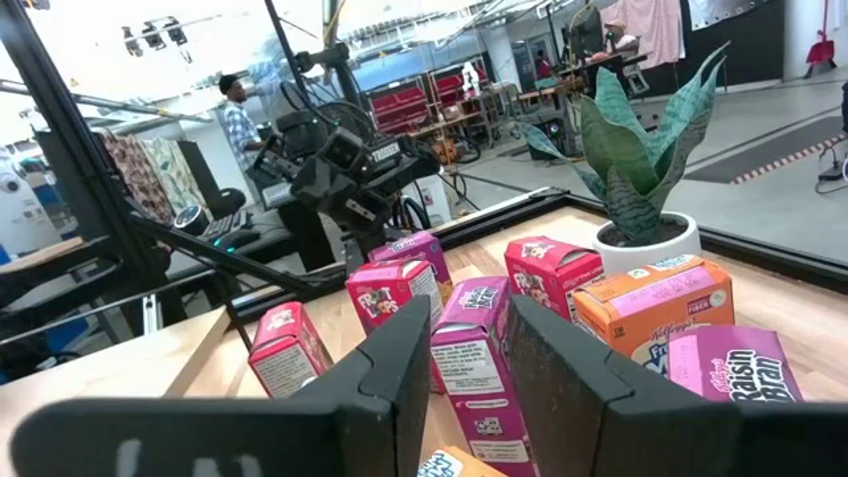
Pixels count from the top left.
Please estimate how far the magenta Raisin Bran cereal box at x=419, y=245 lies ahead of the gripper tips along its pointing axis. In centimetres, please. 32.5 cm
Quick one: lateral offset from the jaws to the orange box at x=669, y=297 (centimetres)? right 12.1 cm
What is the full left/right, up/down, forward/back move of the jaws toward the red cereal box at x=289, y=359 (centimetres)? left 11.7 cm, down 14.3 cm, forward 17.6 cm
